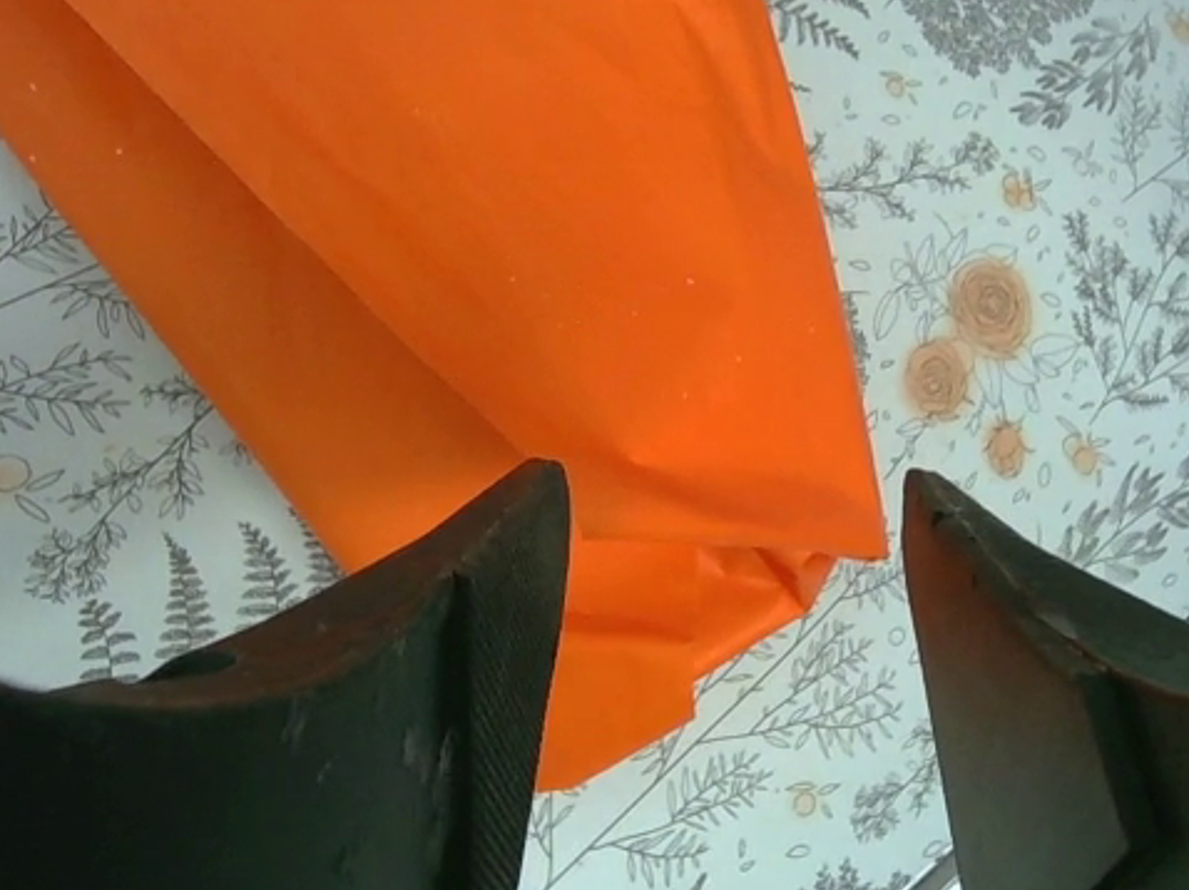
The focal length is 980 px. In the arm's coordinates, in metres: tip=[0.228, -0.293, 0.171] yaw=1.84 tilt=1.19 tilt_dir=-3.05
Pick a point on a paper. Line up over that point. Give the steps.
Paper: at (436, 88)
Going straight down, the gripper lands at: (517, 560)
Gap right in the image ≈ -0.041 m
Gap up in the image ≈ 0.116 m
Image right, in the arm's axes = (cos(yaw), sin(yaw)) = (cos(1.84), sin(1.84)) = (-0.266, 0.964)
Image up, in the arm's axes = (-sin(yaw), cos(yaw)) = (-0.964, -0.266)
Move = gap right × image right + gap up × image up = -0.041 × (-0.266, 0.964) + 0.116 × (-0.964, -0.266) = (-0.101, -0.070) m
New position = tip + move = (0.228, -0.293) + (-0.101, -0.070) = (0.127, -0.363) m
Distance to move = √((-0.101)² + (-0.070)²) = 0.123 m
Lined up before moving (within 0.02 m)? 0.123 ≥ 0.02, so no
